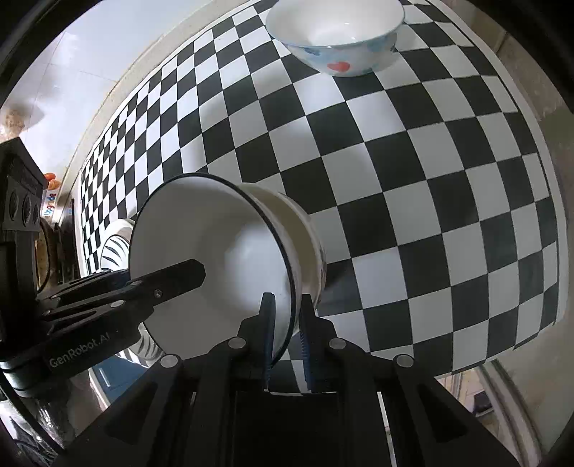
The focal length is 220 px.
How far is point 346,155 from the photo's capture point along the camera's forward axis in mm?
153

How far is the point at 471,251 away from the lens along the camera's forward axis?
12.1 centimetres

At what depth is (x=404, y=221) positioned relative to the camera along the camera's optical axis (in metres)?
0.142

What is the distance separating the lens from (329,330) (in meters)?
0.089

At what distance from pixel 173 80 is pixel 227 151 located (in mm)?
175

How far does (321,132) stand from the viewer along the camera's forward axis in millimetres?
157

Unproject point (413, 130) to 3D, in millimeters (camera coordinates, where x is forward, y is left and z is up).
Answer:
(132, -96, 85)

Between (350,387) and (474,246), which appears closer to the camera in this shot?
(350,387)

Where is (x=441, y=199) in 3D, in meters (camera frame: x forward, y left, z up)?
(0.129, -0.113, 0.031)

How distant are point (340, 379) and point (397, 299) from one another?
0.337 ft

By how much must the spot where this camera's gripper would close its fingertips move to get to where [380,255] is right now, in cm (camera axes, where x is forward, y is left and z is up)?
(2.0, -6.7, 2.7)

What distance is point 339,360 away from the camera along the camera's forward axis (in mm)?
71

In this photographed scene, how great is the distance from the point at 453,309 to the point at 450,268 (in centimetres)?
3.4

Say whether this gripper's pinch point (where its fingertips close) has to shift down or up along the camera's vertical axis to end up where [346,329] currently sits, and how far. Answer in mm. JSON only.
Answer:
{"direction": "down", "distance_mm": 33}

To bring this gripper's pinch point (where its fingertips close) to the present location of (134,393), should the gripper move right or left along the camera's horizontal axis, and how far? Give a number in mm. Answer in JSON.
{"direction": "left", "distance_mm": 47}

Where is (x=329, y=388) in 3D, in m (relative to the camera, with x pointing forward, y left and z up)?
(0.066, -0.016, -0.052)

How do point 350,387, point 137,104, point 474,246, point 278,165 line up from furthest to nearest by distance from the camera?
point 137,104
point 278,165
point 474,246
point 350,387

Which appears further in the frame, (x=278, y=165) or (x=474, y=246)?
(x=278, y=165)

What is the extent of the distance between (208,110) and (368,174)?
176mm

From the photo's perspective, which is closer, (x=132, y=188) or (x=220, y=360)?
(x=220, y=360)

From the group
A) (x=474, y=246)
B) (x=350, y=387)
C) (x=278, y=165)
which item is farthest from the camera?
(x=278, y=165)

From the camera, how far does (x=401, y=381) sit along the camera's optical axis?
5.7cm

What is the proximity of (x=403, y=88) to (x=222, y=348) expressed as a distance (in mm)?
210

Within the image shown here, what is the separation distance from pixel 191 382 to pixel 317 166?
0.517 feet

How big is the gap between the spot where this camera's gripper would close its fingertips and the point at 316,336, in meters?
0.045

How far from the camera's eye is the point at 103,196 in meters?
0.297

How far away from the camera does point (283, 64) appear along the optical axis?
0.161m
